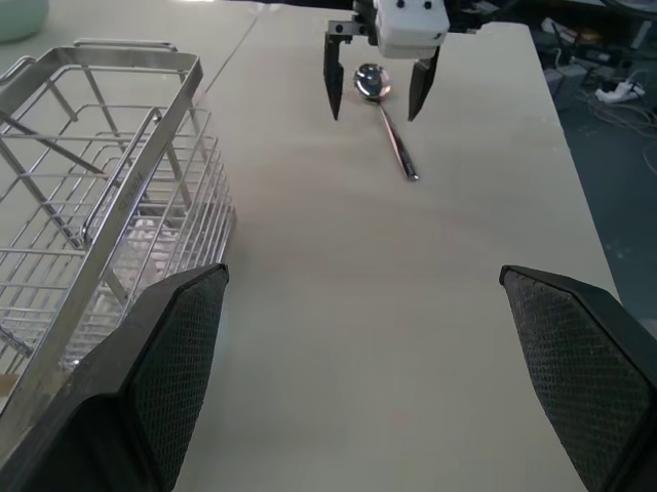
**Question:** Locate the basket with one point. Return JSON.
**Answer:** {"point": [133, 174]}

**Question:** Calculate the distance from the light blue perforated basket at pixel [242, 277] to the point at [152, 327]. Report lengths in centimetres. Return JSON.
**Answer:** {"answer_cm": null}

